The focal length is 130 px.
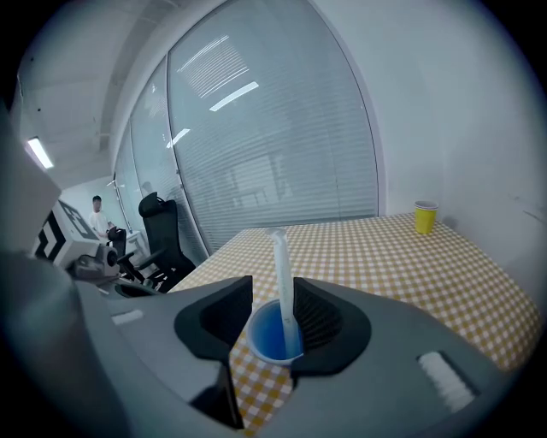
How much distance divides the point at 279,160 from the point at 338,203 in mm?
294

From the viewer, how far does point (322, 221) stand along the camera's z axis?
20.75 inches

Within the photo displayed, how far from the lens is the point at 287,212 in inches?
22.62

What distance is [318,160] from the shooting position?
1.488 feet

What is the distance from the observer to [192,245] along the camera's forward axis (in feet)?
3.243

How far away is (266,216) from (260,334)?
531mm

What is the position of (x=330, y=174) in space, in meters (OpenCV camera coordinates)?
(0.214, -0.158, 0.455)

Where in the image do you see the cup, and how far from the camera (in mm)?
(272, 334), 110 mm

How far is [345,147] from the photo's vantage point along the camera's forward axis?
0.400m

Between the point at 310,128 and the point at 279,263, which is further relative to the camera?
the point at 310,128

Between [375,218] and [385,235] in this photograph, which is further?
[375,218]

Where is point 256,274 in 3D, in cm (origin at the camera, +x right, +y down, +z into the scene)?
(-4.1, 14.2, 29.6)

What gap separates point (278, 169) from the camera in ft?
1.714

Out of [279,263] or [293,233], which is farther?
[293,233]

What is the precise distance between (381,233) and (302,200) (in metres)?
0.313

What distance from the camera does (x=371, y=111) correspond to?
0.304m

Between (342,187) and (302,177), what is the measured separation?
16.1 centimetres

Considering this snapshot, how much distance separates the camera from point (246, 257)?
1.248 ft
